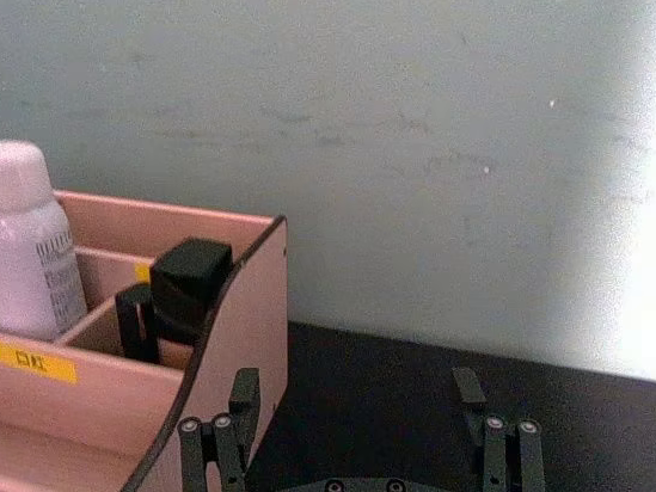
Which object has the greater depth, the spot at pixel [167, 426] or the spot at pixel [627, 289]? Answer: the spot at pixel [627, 289]
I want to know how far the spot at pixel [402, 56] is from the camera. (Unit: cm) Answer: approx. 32.8 centimetres
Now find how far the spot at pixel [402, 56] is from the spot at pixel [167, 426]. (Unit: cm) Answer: approx. 27.4 centimetres
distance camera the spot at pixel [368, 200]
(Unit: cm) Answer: approx. 38.1 centimetres
